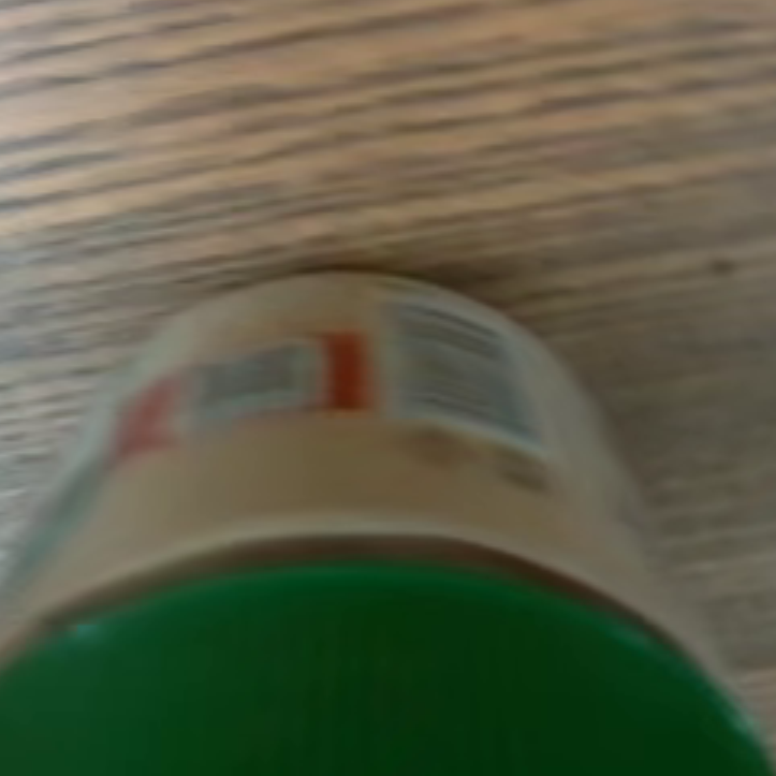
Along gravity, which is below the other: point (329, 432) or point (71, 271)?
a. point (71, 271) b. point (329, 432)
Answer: a. point (71, 271)
